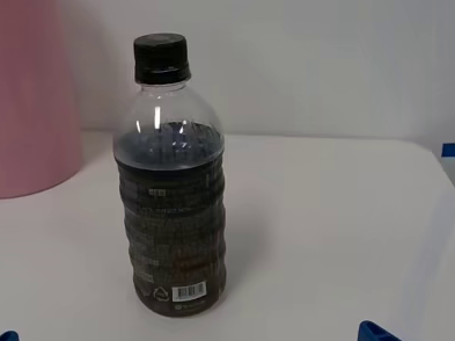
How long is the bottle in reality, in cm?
18.5 cm
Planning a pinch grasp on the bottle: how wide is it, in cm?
6.5 cm
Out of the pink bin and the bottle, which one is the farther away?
The pink bin
